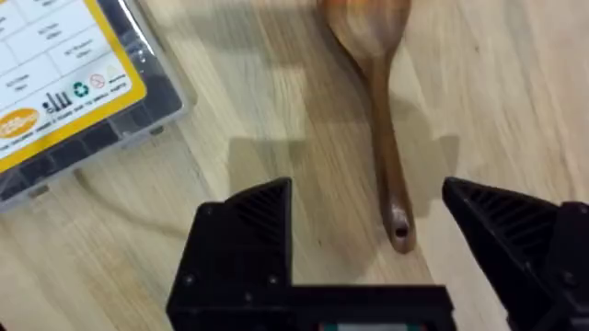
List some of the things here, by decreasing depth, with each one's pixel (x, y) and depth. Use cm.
wooden spoon: [371, 31], 23.4 cm
clear plastic storage box: [80, 79], 20.9 cm

